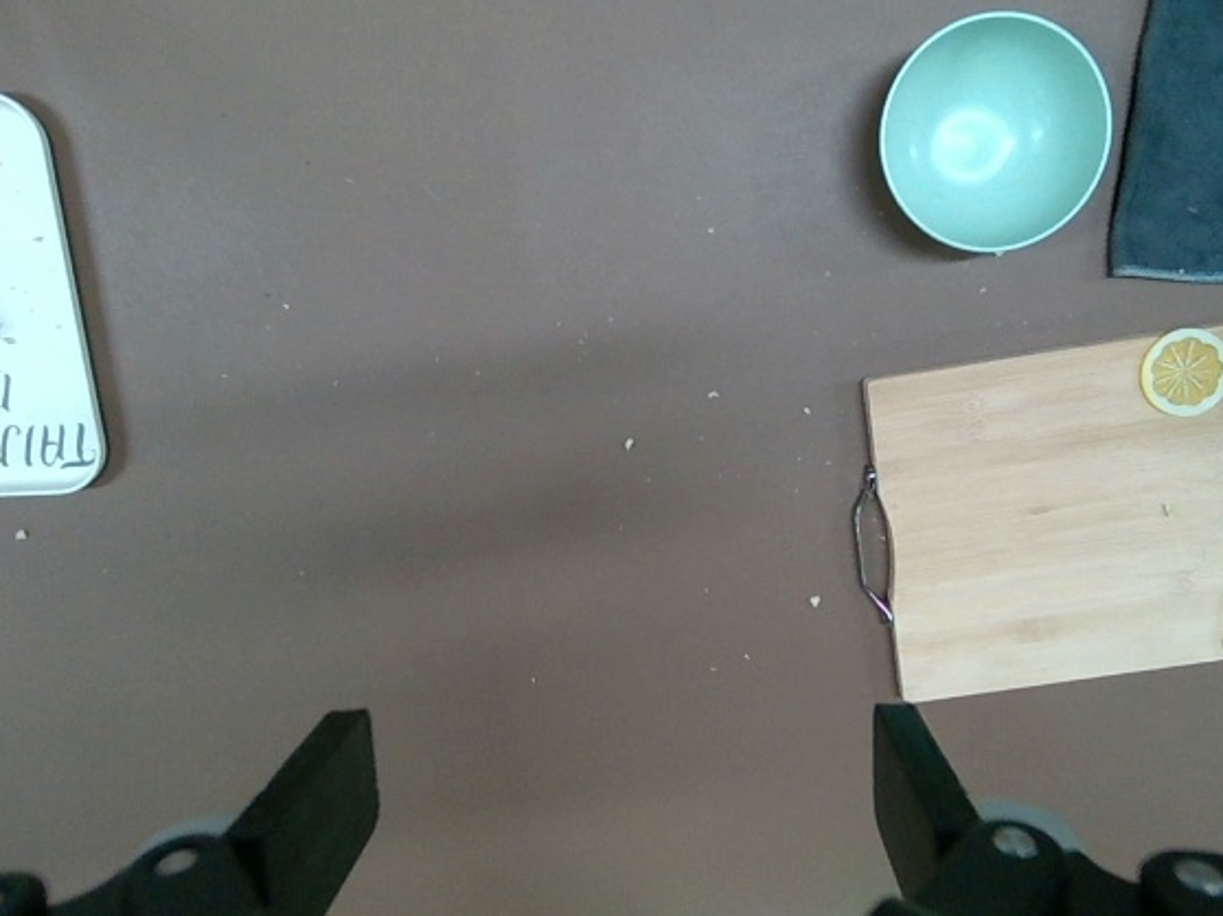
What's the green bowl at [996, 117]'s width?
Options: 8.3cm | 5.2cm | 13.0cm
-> 13.0cm
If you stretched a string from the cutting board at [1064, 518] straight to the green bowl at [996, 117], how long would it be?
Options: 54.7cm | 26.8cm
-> 26.8cm
